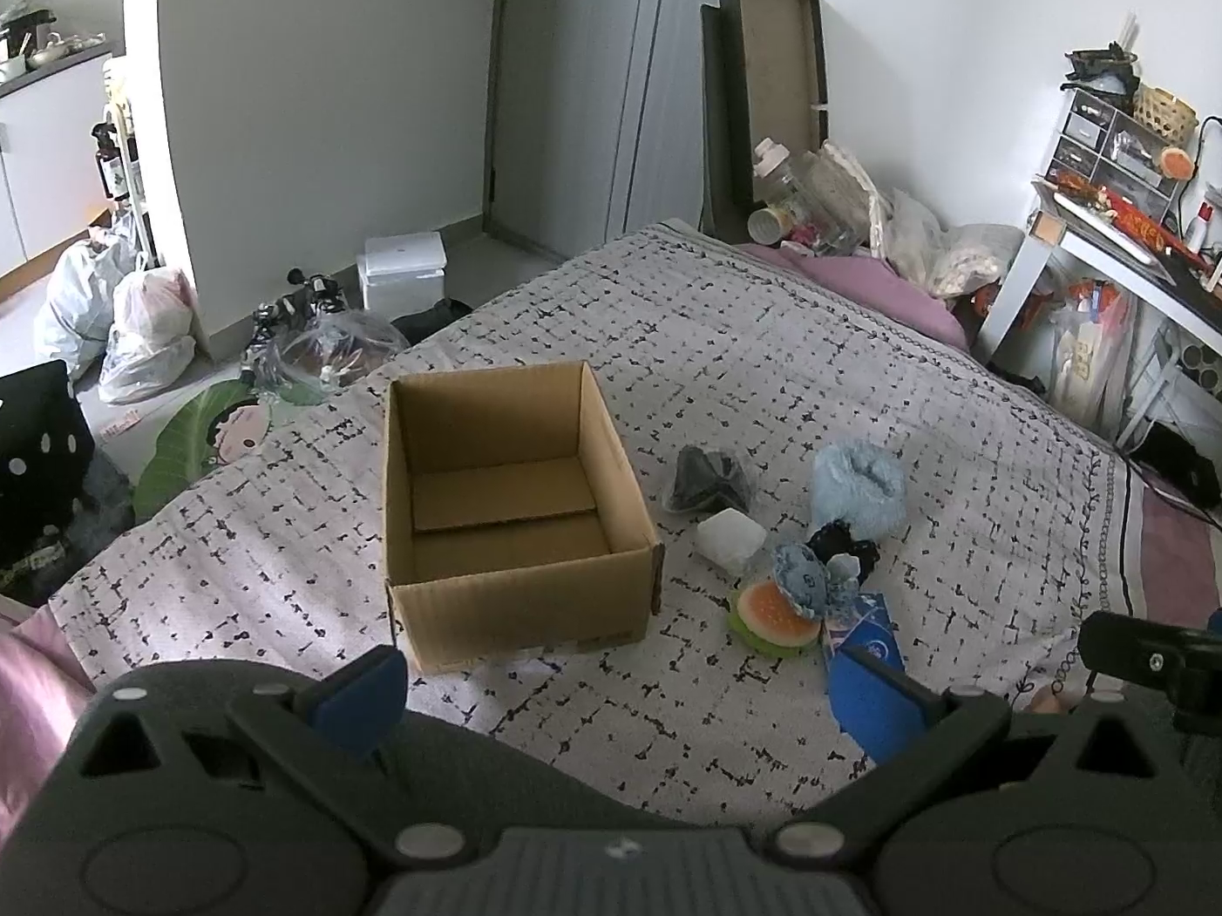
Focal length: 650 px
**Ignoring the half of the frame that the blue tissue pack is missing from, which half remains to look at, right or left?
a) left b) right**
b) right

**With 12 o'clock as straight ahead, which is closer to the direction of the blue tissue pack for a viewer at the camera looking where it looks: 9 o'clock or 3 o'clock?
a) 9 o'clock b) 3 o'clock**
b) 3 o'clock

